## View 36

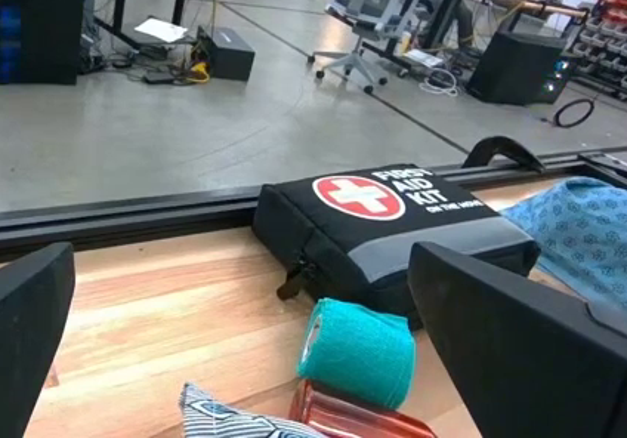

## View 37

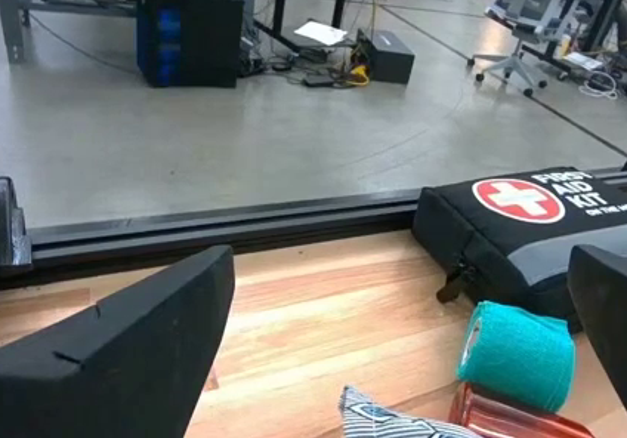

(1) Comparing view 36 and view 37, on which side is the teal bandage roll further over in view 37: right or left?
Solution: Right.
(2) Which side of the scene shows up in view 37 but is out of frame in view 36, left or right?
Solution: Left.
